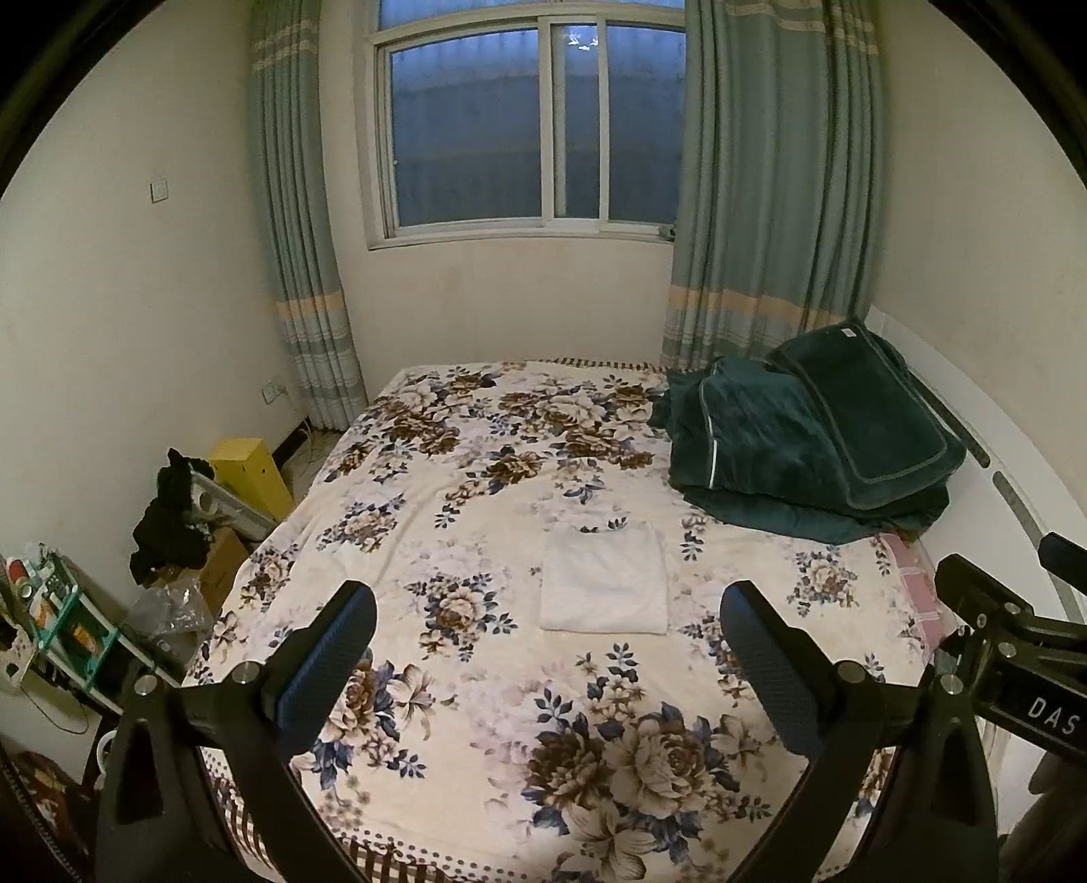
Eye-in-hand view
Of the floral bedspread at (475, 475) and the small white garment, the one nearer the lens is the small white garment.
From the lens, the yellow box is about 147.4 centimeters away.
The direct distance between the small white garment at (604, 578) and the yellow box at (251, 475) works out to 157.1 centimeters.
Edge to edge, the small white garment spans 26.9 centimeters.
